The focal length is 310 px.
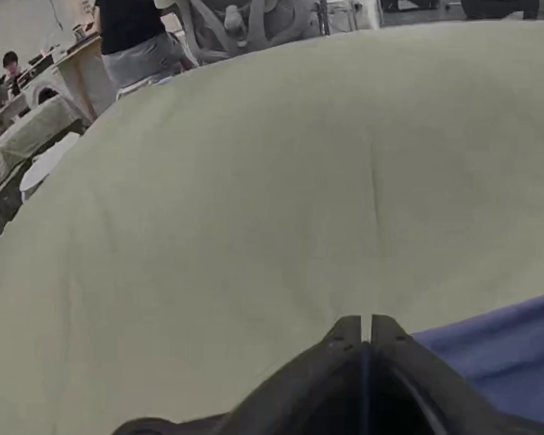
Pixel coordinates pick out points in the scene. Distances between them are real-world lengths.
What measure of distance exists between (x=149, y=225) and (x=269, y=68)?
0.476m

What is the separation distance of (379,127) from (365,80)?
0.541ft

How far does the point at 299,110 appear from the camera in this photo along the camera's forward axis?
1.509 feet

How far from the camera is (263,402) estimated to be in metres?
0.071

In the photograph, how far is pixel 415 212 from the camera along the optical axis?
25.3cm

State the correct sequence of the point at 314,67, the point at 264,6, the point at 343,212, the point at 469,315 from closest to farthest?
the point at 469,315 < the point at 343,212 < the point at 314,67 < the point at 264,6

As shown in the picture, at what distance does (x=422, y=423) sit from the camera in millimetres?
61

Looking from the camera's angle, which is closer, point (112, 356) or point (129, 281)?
point (112, 356)

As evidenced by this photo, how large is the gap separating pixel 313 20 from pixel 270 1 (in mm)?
319

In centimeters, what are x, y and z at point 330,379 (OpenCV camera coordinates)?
(1.4, 4.6, 8.0)

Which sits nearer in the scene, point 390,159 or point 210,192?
point 390,159

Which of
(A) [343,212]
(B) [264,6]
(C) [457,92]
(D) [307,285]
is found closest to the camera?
(D) [307,285]

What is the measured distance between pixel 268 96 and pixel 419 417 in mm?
552

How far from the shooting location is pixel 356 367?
8.8 cm

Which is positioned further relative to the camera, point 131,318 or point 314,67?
point 314,67

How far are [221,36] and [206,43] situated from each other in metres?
0.102

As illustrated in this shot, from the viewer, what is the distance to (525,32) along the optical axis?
18.68 inches

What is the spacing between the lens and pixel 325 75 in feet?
1.763

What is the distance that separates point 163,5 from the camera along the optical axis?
0.923 m

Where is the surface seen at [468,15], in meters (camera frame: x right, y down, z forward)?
(1.616, -1.796, 1.923)

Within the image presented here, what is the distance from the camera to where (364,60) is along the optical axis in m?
0.545

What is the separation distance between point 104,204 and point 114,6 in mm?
1112

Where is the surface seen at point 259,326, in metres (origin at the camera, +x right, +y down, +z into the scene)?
(-0.013, 0.084, 0.235)
